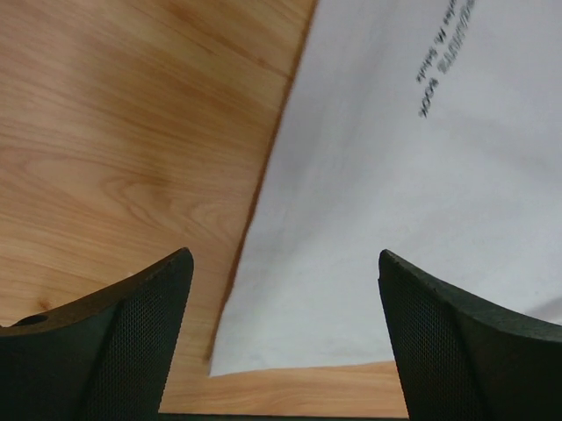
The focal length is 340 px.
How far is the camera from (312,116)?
17.4cm

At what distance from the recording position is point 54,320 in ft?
0.243

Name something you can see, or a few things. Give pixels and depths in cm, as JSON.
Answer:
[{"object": "white cloth", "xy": [396, 218], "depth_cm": 22.9}]

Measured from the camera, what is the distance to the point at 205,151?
0.166 meters

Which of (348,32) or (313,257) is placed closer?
(348,32)

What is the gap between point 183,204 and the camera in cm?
17.7

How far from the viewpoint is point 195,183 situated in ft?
0.568

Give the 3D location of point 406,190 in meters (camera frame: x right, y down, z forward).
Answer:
(0.076, -0.014, 0.219)

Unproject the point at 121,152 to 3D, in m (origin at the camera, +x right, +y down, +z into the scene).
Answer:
(-0.075, -0.028, 0.154)

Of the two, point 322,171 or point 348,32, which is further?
point 322,171

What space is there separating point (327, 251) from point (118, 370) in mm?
156

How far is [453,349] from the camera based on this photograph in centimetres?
8.3

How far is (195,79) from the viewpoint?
5.87 inches

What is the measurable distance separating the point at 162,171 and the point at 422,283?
12.5cm

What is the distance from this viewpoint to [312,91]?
168mm

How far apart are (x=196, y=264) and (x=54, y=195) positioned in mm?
78

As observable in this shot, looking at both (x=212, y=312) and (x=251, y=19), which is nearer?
(x=251, y=19)

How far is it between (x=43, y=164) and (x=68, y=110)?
0.090 ft
